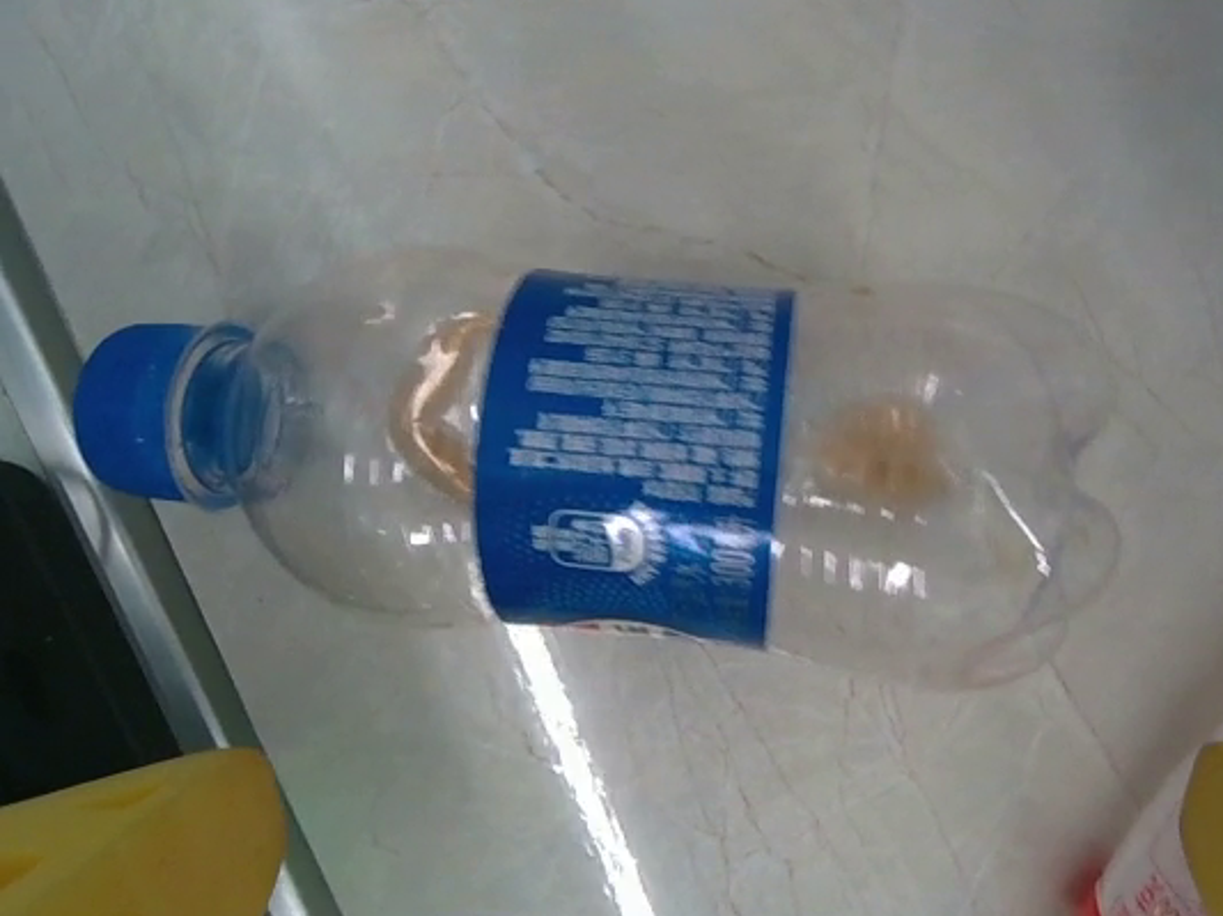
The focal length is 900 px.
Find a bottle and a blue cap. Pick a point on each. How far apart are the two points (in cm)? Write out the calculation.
Bottle: pixel (558, 441), depth ≈ 12.0 cm
Blue cap: pixel (125, 384), depth ≈ 13.8 cm
Offset in the image plane ≈ 7.1 cm
Depth offset = 13.8 - 12.0 = 1.8 cm
Total distance = √(offset in the image plane² + depth offset²) = √(7.1² + 1.8²) = 7.3 cm
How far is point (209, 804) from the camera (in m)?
0.08
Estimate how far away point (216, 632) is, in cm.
18.5
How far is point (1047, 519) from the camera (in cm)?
17.7
